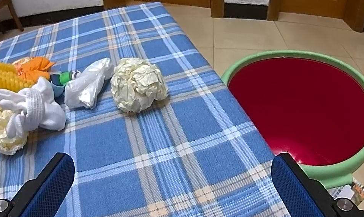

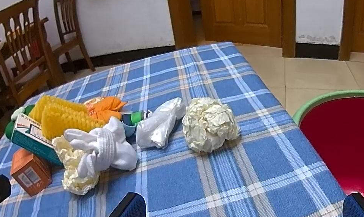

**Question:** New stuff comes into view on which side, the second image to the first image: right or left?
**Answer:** right

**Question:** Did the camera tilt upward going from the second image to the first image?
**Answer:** no

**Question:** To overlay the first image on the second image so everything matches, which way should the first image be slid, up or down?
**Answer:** down

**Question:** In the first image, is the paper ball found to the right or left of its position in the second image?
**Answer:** left

